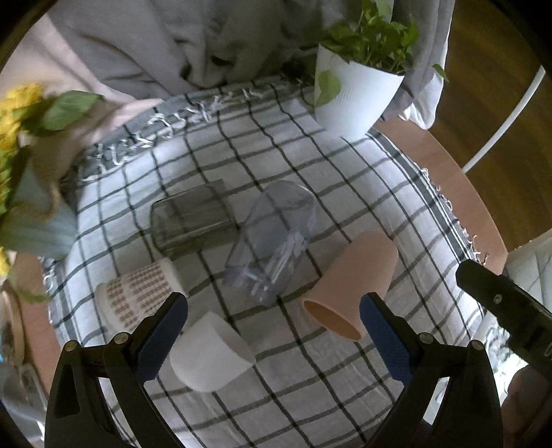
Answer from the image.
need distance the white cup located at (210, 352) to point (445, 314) Somewhere around 13.0 inches.
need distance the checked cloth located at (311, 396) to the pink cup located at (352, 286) Somewhere around 5.8 inches.
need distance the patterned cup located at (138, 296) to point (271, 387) Somewhere around 6.9 inches.
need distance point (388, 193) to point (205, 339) Somewhere around 12.7 inches.
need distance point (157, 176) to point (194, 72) Somewhere around 7.7 inches.
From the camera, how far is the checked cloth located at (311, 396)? The checked cloth located at (311, 396) sits about 7.6 inches away.
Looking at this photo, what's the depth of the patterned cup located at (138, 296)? I'd estimate 6.8 inches.
